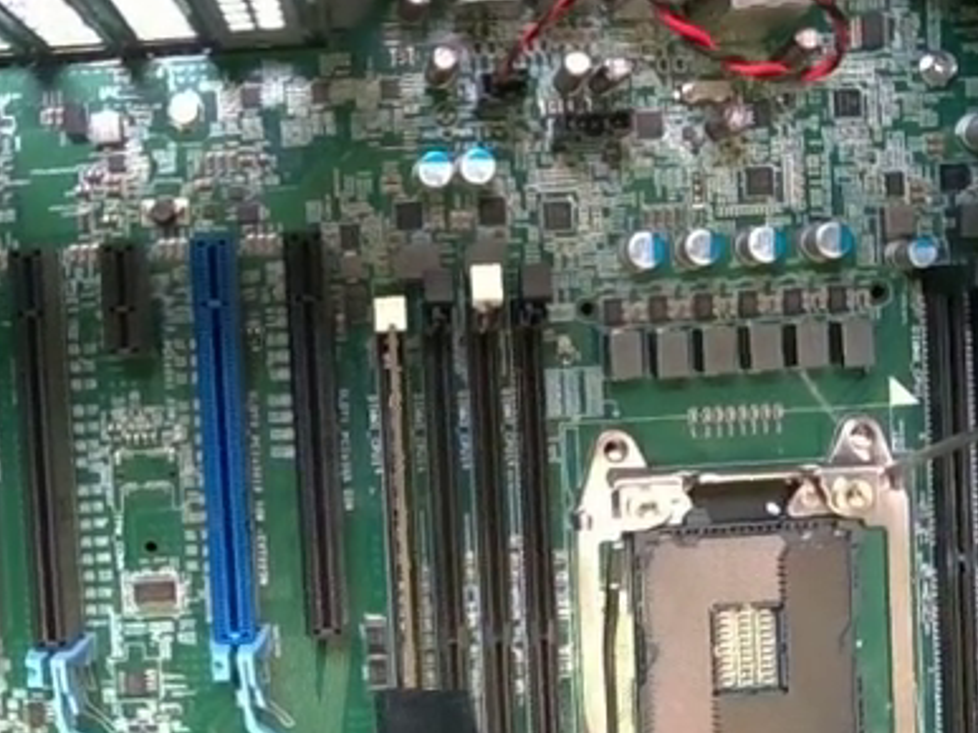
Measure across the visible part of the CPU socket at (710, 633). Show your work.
Real span ≈ 7.8 cm
Edge pixels: (579, 639), (918, 624)
Span in pixels = √((918 − 579)² + (639 − 624)²) = 339 px
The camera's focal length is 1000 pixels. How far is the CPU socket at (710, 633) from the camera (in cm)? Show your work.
Depth = focal length × real span / span in pixels = 1000 × 7.8 / 339 = 23.0 cm
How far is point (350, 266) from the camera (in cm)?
22.7
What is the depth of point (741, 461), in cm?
22.6
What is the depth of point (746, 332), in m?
0.222
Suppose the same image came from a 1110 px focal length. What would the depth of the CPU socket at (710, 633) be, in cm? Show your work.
Depth = focal length × real span / span in pixels = 1110 × 7.8 / 339 = 25.5 cm
